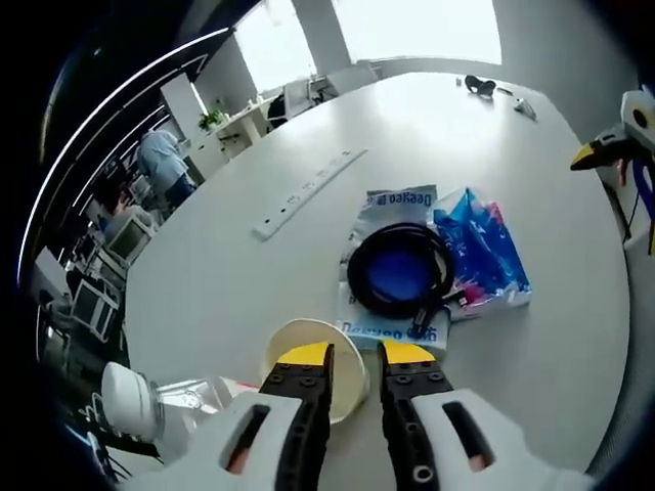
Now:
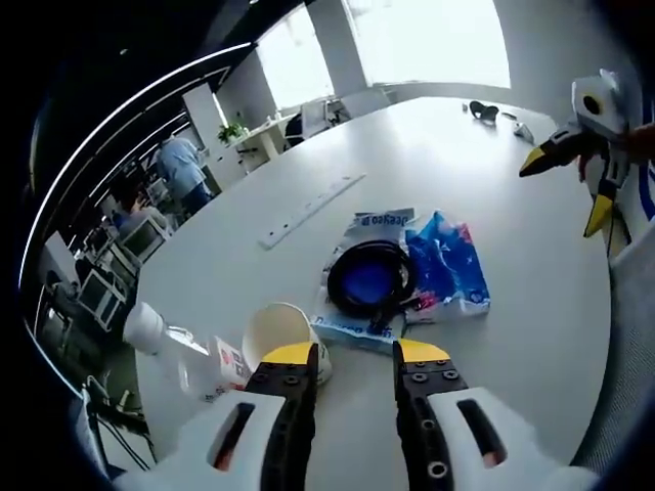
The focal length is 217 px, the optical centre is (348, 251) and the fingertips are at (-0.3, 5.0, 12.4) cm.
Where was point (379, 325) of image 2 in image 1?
[423, 327]
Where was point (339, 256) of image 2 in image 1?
[358, 244]
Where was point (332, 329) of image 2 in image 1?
[366, 338]
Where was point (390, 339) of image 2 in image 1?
[436, 342]
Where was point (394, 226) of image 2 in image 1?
[416, 205]
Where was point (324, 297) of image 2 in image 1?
[347, 295]
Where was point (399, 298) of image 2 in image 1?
[442, 292]
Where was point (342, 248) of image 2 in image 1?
[359, 233]
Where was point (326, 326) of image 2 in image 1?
[358, 335]
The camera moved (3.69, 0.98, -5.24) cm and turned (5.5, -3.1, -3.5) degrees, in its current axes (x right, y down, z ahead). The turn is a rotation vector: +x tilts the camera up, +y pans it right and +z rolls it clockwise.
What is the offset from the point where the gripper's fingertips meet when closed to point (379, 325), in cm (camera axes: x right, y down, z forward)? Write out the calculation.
In image 1: (423, 327)
Lens distortion: small
Corrected for the turn = (423, 327) rotated by (-5.5, 3.1, 3.5) degrees = (434, 358)
Parallax in x = 434 - 379 = 55 px
Pixels from centre = 434 - 348 = 86 px
Depth = (focal length * move right - pixels from centre * move ahead) / parallax = (217 * 3.69 - 86 * (-5.24)) / 55 = (800.73 - (-450.64)) / 55 = 1251.37 / 55 = 22.8 cm
Right of the camera: about 3.3 cm
Down from the camera: about 8.1 cm
From the fingertips = (right, down, depth) - fingertips = (3.3, 8.1, 22.8) - (-0.3, 5.0, 12.4) = (3.6, 3.1, 10.4) cm
Between the fingers? no
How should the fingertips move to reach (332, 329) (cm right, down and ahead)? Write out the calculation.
In image 1: (366, 338)
Lens distortion: small
Corrected for the turn = (366, 338) rotated by (-5.5, 3.1, 3.5) degrees = (373, 365)
Parallax in x = 373 - 332 = 41 px
Pixels from centre = 373 - 348 = 25 px
Depth = (focal length * move right - pixels from centre * move ahead) / parallax = (217 * 3.69 - 25 * (-5.24)) / 41 = (800.73 - (-131)) / 41 = 931.73 / 41 = 22.7 cm
Right of the camera: about -1.8 cm
Down from the camera: about 8.6 cm
From the fingertips = (right, down, depth) - fingertips = (-1.8, 8.6, 22.7) - (-0.3, 5.0, 12.4) = (-1.5, 3.6, 10.3) cm
Between the fingers? no
